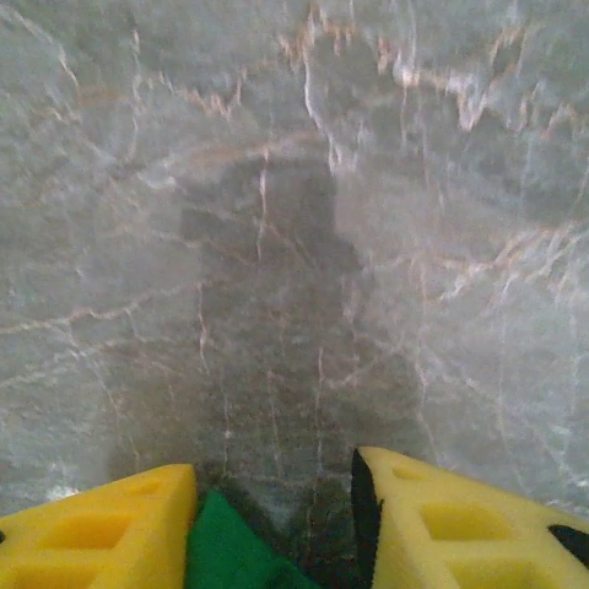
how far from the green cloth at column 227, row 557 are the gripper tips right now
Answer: 1.7 centimetres
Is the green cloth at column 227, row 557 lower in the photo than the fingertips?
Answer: yes
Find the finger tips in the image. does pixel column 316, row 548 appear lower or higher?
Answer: lower
